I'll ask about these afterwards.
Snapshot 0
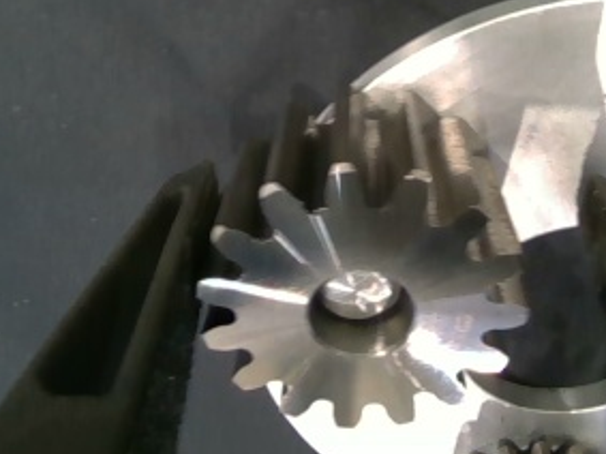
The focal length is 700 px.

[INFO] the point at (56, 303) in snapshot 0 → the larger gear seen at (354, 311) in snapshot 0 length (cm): 8
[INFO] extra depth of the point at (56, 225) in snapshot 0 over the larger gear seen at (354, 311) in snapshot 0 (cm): 4
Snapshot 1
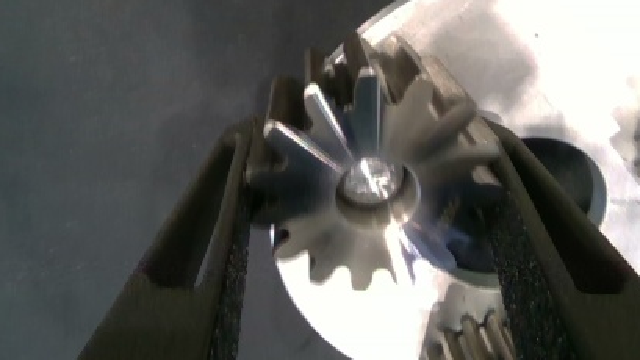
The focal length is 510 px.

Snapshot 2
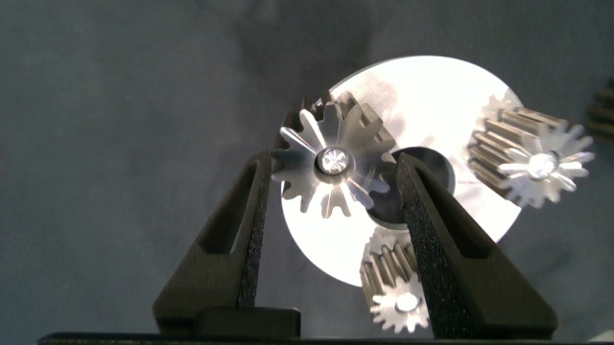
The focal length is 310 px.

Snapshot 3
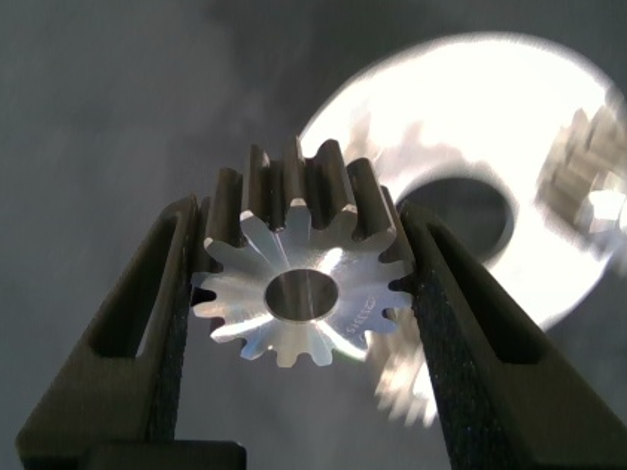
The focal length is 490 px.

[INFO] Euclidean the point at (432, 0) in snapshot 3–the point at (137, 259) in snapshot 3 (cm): 13
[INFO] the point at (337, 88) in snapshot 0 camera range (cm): 13
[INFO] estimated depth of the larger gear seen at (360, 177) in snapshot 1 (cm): 10
